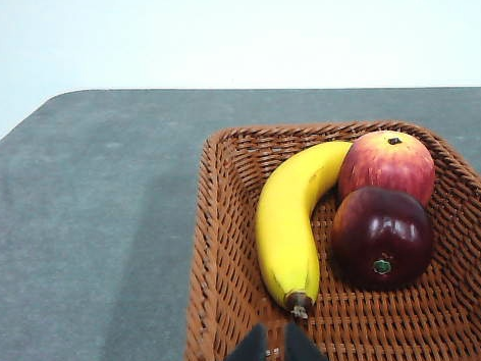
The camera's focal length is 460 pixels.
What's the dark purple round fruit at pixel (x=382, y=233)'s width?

2.4 inches

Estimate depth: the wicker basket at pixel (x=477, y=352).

10.2 inches

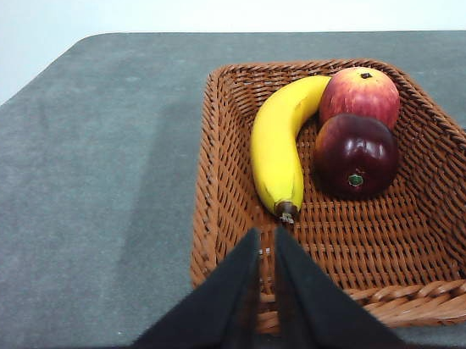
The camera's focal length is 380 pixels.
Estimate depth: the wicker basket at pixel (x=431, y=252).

10.2 inches

